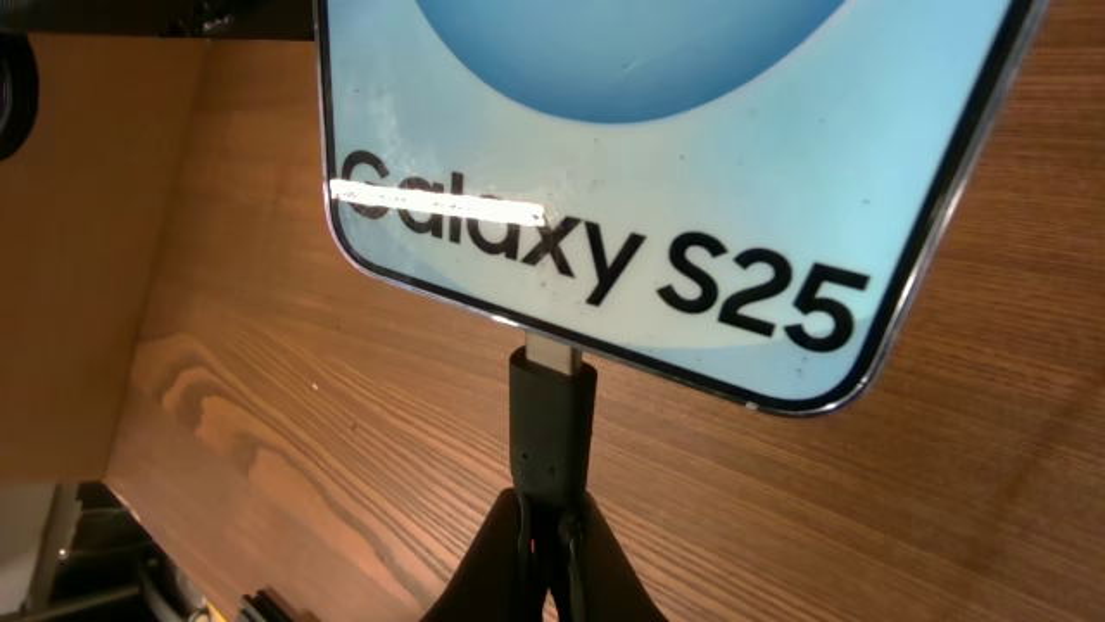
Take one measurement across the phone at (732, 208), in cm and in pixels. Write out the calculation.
Physical span ≈ 7.2 cm
Opposite edges: (327, 208), (955, 208)
Apparent span = 955 - 327 = 628 px
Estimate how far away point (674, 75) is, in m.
0.053
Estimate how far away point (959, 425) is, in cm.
25.1
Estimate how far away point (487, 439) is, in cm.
39.6
